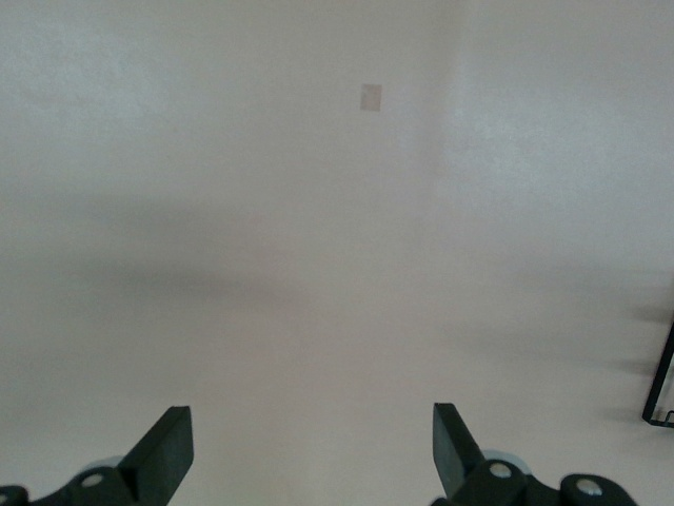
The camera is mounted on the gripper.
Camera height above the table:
506 mm
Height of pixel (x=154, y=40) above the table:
0 mm
